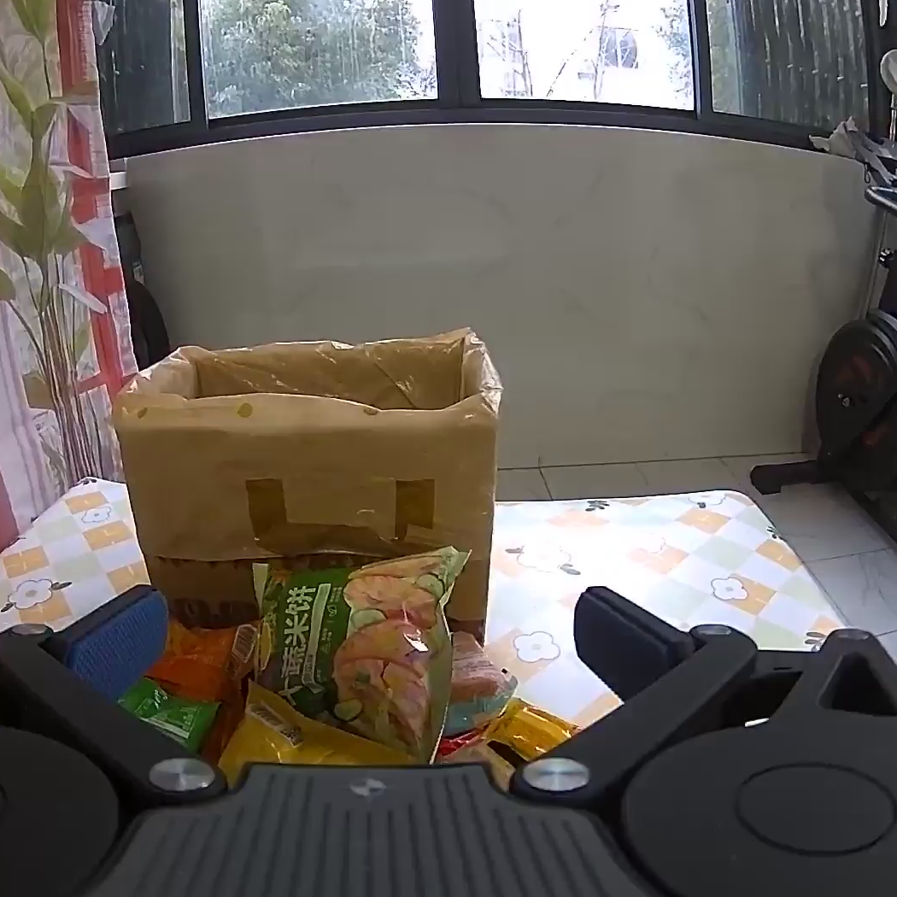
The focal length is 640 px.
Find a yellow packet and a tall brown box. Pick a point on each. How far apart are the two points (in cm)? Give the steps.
Yellow packet: at (275, 732), depth ≈ 36.7 cm
Tall brown box: at (298, 451), depth ≈ 45.6 cm
Gap in the image plane ≈ 17.6 cm
Depth gap = 45.6 - 36.7 = 8.9 cm
Total distance = sqrt(gap in the image plane^2 + depth gap^2) = sqrt(17.6^2 + 8.9^2) = 19.7 cm
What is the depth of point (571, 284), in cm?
164.0
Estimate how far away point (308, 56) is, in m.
1.567
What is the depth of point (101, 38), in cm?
153.3
